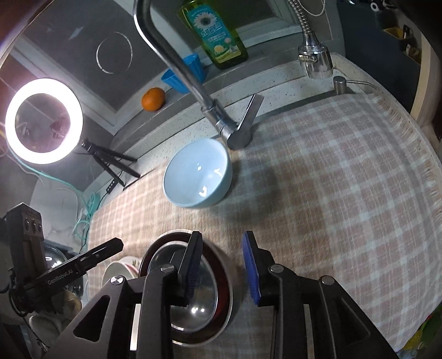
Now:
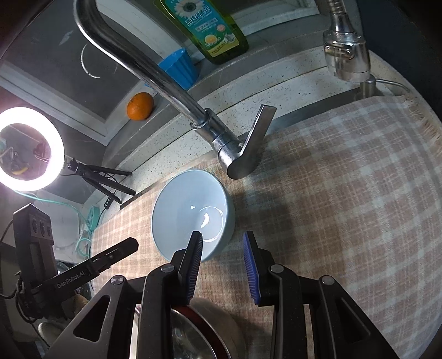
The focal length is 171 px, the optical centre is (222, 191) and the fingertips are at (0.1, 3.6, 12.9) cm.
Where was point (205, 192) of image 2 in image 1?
[210, 156]
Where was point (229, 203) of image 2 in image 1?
[228, 164]
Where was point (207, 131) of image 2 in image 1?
[213, 114]
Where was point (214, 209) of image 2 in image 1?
[216, 169]
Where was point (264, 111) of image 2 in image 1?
[255, 97]
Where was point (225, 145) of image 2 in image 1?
[226, 124]
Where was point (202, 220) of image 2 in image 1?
[205, 179]
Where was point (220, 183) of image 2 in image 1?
[224, 148]
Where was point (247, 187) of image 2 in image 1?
[242, 157]
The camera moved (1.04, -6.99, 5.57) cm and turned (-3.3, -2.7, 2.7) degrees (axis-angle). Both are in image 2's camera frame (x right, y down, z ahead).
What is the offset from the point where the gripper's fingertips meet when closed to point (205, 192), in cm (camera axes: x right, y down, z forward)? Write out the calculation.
Match in image 1: (210, 156)
Lens distortion: small
Without the rotation = (210, 156) rotated by (3.3, 2.7, -2.7) degrees = (216, 146)
Shift in y = 146 - 192 = -46 px
Pixels from centre = 146 - 191 = -45 px
Depth = (focal length × move down - pixels from centre × move ahead) / shift = (171 × (-6.99) - (-45) × 5.57) / (-46) = (-1195.29 - (-250.65)) / (-46) = -944.64 / (-46) = 20.5 cm
Right of the camera = (x - centre x) × depth / focal length = (205 - 222) × 20.5 / 171 = -2.0 cm
Down from the camera = (y - centre y) × depth / focal length = (192 - 191) × 20.5 / 171 = 0.1 cm
Offset = (right, down, depth) - fingertips = (-2.0, 0.1, 20.5) - (0.1, 3.6, 12.9) = (-2.1, -3.5, 7.6) cm
Would the fingertips close on that exact spot? no
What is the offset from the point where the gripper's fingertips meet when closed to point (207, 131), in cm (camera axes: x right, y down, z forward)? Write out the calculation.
Match in image 1: (213, 114)
Lens distortion: too large to triangulate
Estimated depth ≈ 20.9 cm
Right of the camera ≈ -1.8 cm
Down from the camera ≈ -7.8 cm
Offset = (right, down, depth) - fingertips = (-1.8, -7.8, 20.9) - (0.1, 3.6, 12.9) = (-1.9, -11.4, 8.0) cm
Would the fingertips close on that exact spot? no
